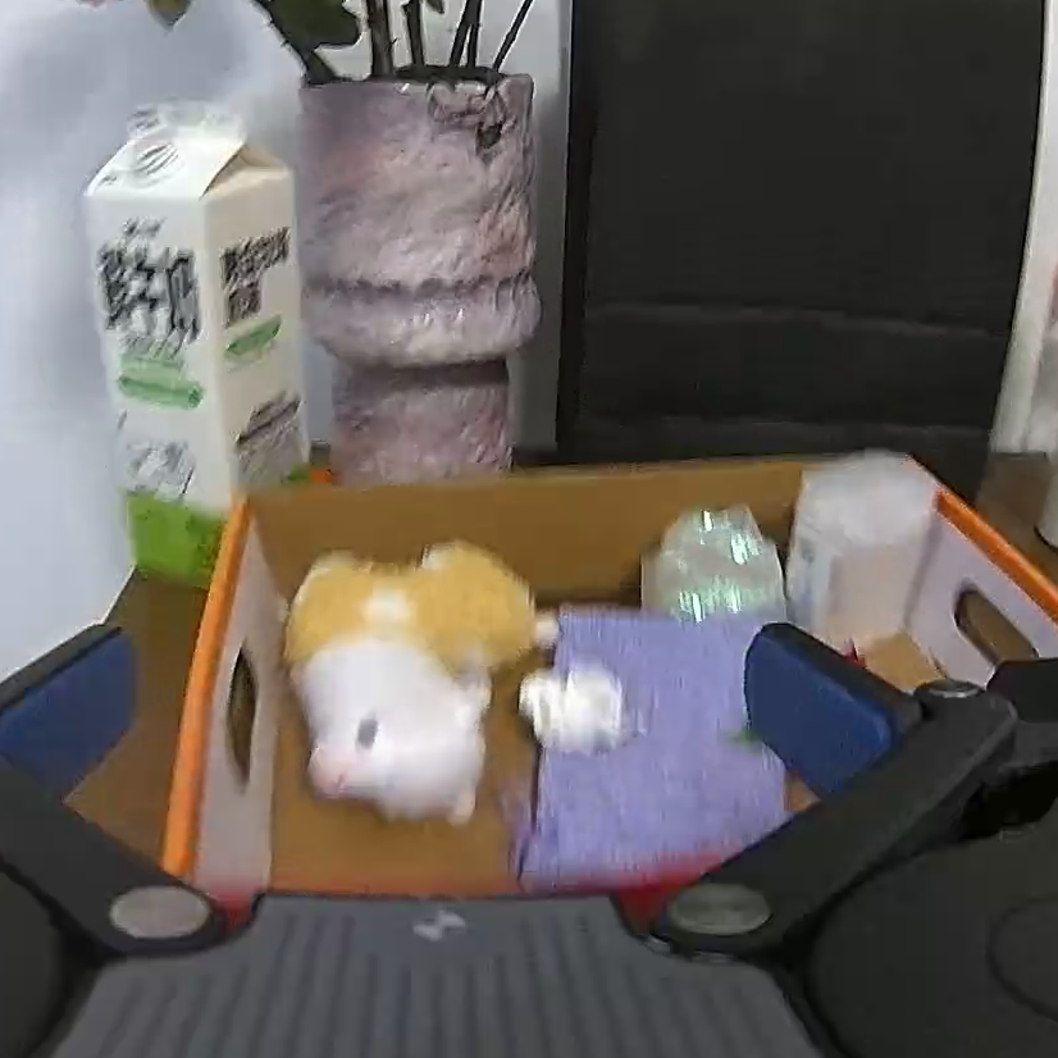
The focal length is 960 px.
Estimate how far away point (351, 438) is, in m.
0.545
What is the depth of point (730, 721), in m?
0.354
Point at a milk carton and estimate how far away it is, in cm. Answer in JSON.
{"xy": [187, 213], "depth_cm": 38.9}
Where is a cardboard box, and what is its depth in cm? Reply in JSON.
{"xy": [245, 831], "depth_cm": 28.3}
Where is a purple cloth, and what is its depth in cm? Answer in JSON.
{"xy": [685, 792], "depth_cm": 32.5}
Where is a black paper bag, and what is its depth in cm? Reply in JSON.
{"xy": [799, 155], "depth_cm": 46.0}
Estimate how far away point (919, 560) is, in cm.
41.3
